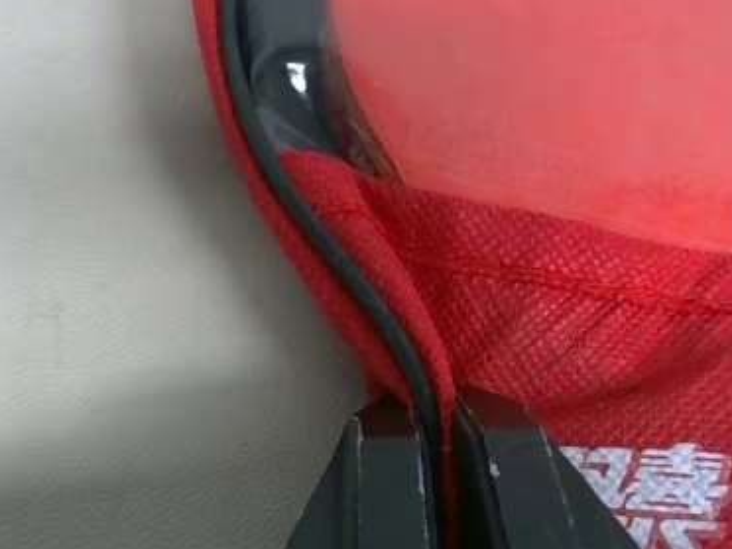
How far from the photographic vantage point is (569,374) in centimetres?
10.3

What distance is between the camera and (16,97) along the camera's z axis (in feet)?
0.39

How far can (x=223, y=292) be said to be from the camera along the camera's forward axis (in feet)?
0.38

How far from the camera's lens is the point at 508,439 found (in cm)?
7.9

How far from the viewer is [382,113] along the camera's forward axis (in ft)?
0.38

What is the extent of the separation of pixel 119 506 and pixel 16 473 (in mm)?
14

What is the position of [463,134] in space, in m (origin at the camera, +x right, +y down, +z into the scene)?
(0.014, -0.021, 0.119)

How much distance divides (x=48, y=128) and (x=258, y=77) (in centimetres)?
3.5

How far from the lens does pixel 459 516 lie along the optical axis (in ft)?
0.26

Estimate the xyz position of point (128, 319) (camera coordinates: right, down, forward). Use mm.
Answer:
(-34, 6, 110)

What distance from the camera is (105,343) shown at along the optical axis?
0.11m

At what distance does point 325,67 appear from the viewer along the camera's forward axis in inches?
4.51

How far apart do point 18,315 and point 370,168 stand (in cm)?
5.3

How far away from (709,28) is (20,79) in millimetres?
117
